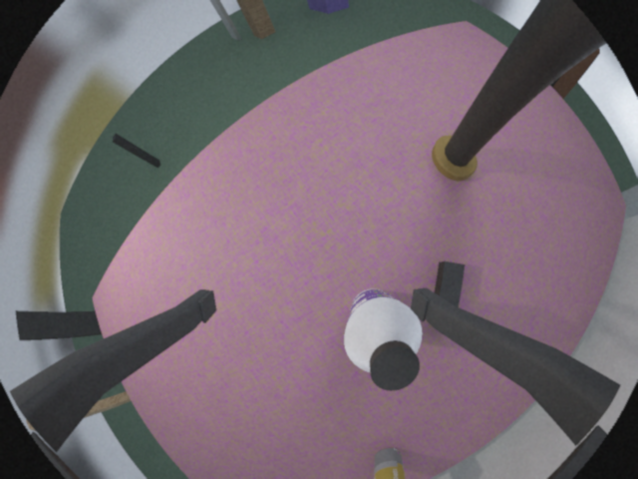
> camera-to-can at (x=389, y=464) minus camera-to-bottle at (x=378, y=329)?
7.0 cm
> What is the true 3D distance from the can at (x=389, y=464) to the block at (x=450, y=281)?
33.8 cm
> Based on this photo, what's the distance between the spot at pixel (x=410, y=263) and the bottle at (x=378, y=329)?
20.6 cm
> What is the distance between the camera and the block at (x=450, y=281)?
27.8 cm
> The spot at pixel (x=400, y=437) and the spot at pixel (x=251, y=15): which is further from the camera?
the spot at pixel (x=251, y=15)
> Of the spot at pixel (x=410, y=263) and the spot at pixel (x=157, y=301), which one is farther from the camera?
the spot at pixel (x=157, y=301)
